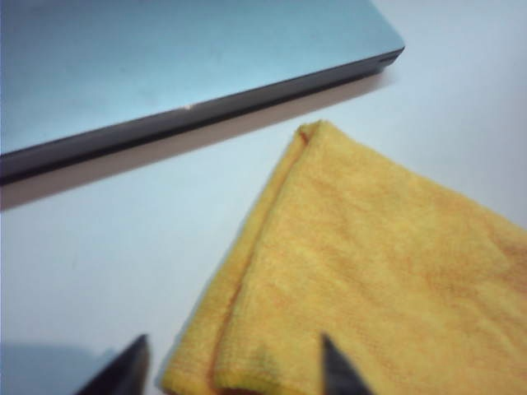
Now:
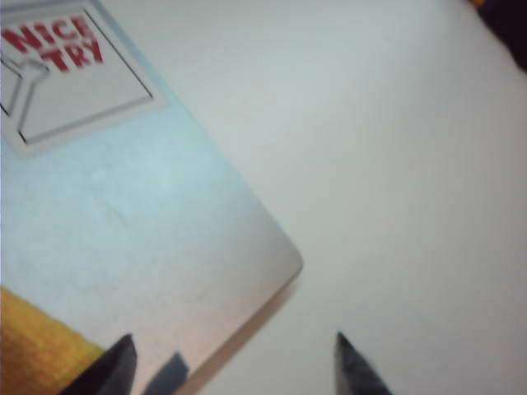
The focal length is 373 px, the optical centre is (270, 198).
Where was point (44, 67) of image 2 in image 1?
out of view
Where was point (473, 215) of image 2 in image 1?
out of view
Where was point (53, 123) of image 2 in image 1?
out of view
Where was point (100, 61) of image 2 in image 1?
out of view
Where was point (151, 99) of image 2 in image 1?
out of view
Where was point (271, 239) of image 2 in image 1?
[376, 23]
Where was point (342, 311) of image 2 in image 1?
[438, 112]
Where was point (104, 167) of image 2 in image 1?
out of view
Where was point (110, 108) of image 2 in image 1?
out of view
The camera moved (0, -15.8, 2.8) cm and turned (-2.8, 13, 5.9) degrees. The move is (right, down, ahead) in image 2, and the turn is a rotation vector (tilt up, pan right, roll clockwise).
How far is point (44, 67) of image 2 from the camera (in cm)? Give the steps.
Same point in image 1: out of view, so can't triangulate
Estimated depth ≈ 21.0 cm
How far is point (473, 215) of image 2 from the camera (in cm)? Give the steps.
Same point in image 1: out of view, so can't triangulate
Estimated depth ≈ 35.9 cm
